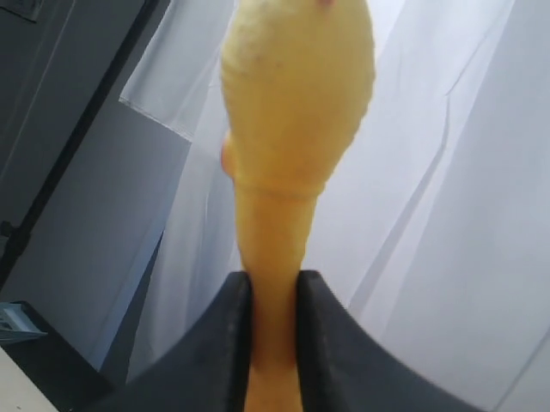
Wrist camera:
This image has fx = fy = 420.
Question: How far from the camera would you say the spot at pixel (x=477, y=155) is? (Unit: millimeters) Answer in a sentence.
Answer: I'd say 457 millimeters.

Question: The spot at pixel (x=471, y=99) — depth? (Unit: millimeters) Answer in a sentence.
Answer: The camera is 470 millimeters from the spot at pixel (x=471, y=99).

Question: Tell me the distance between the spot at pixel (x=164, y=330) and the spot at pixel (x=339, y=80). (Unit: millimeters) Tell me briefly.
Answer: Roughly 740 millimeters in a straight line.

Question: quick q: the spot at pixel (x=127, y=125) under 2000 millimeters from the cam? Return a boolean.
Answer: True

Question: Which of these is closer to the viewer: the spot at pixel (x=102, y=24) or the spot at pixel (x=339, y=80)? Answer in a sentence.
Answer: The spot at pixel (x=339, y=80) is closest.

